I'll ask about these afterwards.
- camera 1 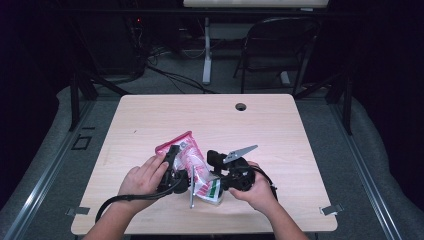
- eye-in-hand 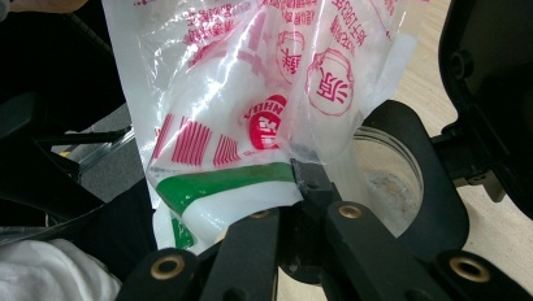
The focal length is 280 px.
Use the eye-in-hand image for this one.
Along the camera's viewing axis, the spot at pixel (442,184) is 11 cm out.
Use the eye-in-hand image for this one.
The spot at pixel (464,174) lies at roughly 11 cm from the camera.
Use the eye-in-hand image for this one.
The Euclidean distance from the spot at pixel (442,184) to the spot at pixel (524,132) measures 3 cm.
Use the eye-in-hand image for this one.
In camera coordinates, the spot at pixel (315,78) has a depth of 11 cm.
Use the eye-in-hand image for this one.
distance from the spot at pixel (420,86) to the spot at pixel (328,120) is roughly 15 cm
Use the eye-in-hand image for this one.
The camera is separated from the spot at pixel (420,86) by 22 cm.
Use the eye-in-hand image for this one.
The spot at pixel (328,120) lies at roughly 11 cm from the camera.
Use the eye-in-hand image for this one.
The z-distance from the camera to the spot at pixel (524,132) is 8 cm.
